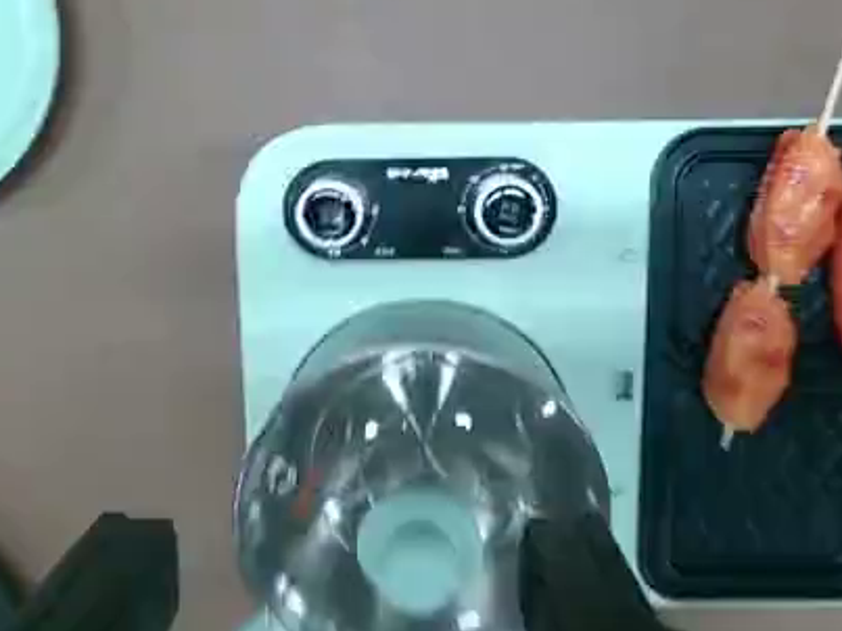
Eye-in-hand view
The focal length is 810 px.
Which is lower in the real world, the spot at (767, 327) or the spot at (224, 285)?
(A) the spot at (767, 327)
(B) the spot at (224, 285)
(B) the spot at (224, 285)
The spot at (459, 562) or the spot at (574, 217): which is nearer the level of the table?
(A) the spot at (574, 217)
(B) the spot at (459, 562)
(A) the spot at (574, 217)
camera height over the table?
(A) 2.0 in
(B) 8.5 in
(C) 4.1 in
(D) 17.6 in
(D) 17.6 in
